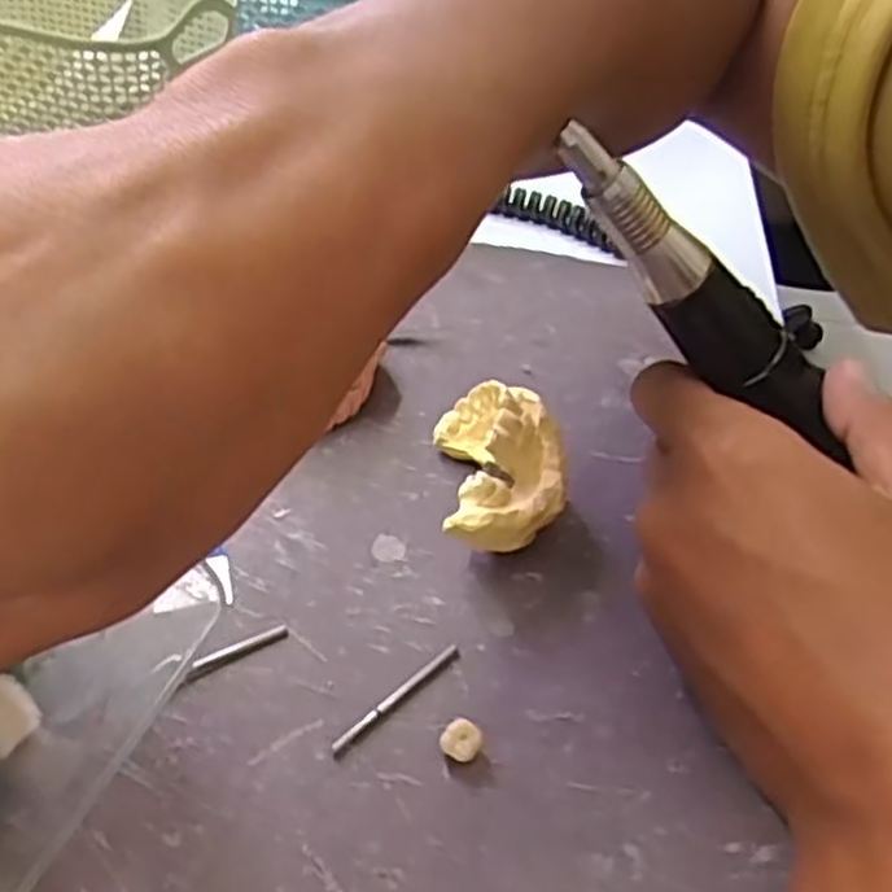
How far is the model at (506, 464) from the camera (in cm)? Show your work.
Edge pixels: (496, 380), (496, 553)
True size: about 5.4 cm
Size in pixels = 553 - 380 = 173 px
Focal length: about 930 px
Depth = focal length * true size / size in pixels = 930 * 5.4 / 173 = 29.0 cm
